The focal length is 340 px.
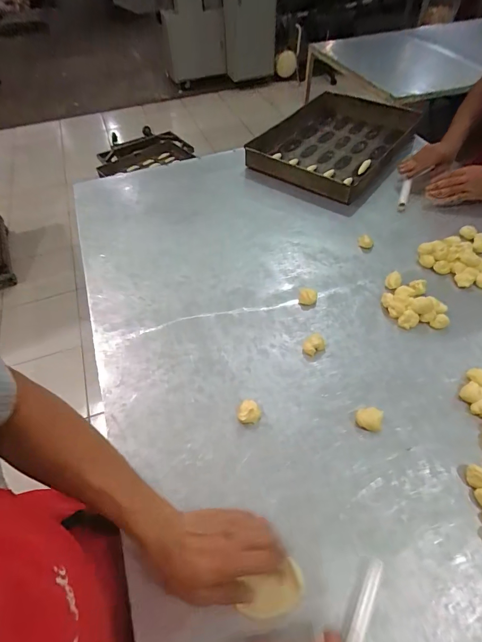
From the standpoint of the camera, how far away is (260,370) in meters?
0.630

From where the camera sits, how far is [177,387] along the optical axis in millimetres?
614

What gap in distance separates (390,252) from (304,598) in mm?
686

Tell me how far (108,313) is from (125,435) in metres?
0.278

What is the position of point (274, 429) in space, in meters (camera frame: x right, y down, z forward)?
(0.055, 0.177, 0.560)

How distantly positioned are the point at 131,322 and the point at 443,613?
65.4cm

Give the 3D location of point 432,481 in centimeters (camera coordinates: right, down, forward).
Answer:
(28.0, 23.5, 50.3)

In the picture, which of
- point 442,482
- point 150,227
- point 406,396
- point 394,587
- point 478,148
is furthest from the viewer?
point 478,148

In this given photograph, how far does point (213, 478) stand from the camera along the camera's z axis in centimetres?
51.9

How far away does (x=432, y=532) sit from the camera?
1.528 feet

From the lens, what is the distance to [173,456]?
21.12 inches

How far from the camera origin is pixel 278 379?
2.026 feet

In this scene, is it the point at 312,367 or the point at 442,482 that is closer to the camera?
the point at 442,482

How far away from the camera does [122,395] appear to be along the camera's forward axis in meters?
0.605

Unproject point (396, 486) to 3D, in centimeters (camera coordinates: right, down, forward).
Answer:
(22.8, 24.3, 50.3)

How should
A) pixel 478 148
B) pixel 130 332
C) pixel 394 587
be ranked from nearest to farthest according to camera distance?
pixel 394 587
pixel 130 332
pixel 478 148

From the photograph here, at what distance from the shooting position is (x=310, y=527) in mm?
475

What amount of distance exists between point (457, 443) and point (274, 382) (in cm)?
29.8

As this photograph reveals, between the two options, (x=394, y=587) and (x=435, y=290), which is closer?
(x=394, y=587)

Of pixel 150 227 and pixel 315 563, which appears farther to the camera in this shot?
pixel 150 227

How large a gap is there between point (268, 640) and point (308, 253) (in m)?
0.680

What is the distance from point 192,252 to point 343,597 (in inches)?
27.58

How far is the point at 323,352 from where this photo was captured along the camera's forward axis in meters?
0.639
